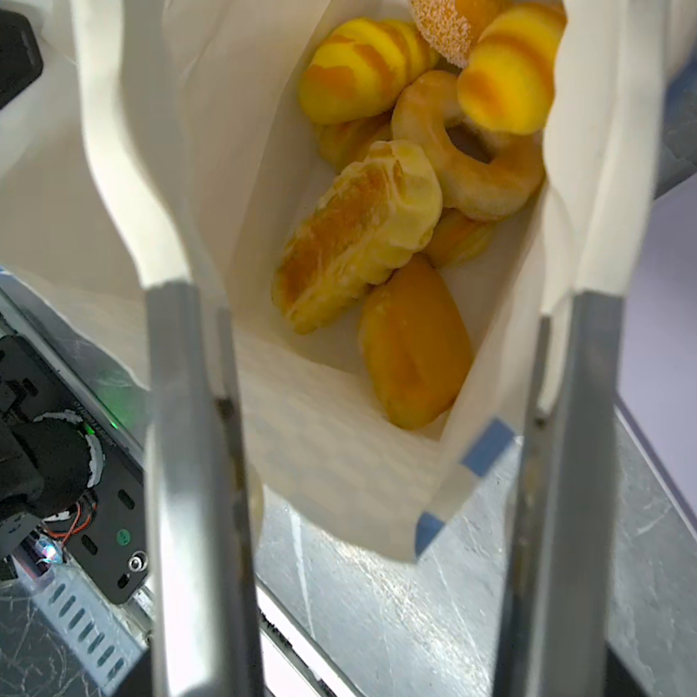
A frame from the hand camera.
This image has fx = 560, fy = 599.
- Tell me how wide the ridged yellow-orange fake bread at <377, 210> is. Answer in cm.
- 5.7 cm.
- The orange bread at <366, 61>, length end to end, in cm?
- 8.7 cm.
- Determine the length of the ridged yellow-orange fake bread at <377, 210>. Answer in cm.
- 12.7 cm.
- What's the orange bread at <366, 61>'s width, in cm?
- 5.4 cm.
